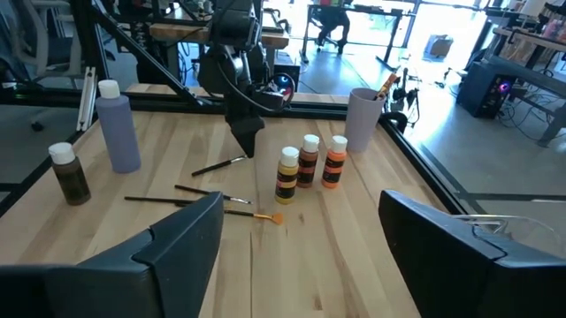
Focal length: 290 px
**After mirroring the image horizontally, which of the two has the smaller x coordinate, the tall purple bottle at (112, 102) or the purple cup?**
The purple cup.

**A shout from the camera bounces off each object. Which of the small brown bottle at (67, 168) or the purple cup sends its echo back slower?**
The purple cup.

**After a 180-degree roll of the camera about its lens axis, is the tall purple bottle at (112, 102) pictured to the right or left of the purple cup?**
Right.

